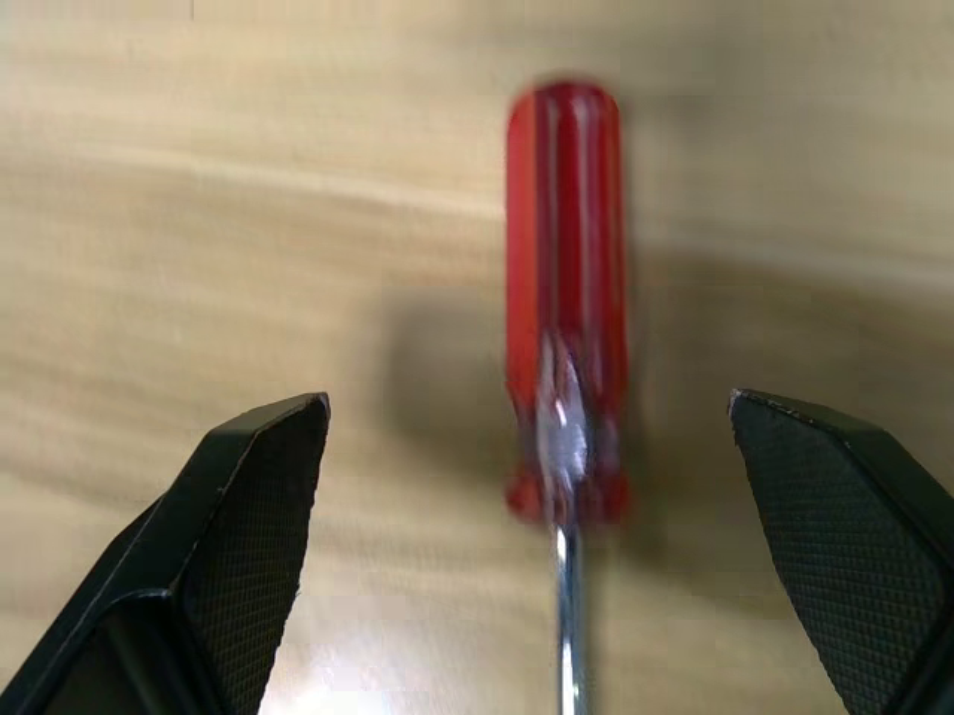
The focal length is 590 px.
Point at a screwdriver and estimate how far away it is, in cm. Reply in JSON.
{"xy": [568, 365], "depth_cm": 10.8}
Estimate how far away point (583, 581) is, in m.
0.109
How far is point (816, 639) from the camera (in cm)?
7.6
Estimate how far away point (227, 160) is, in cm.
13.1
